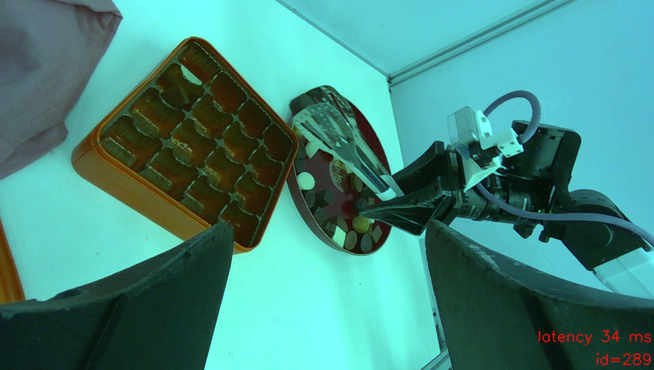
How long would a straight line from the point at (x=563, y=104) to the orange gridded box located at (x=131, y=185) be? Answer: 32.6 inches
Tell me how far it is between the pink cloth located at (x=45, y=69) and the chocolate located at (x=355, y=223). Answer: 17.7 inches
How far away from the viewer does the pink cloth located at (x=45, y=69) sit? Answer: 10.0 inches
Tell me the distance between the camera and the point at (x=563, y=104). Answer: 28.5 inches
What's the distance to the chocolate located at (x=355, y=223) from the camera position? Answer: 23.0 inches
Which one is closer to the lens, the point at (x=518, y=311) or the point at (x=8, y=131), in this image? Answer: The point at (x=518, y=311)
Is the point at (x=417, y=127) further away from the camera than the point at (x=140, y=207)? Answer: Yes
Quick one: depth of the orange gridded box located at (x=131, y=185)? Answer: 11.2 inches
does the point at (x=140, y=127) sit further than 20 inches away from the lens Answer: No
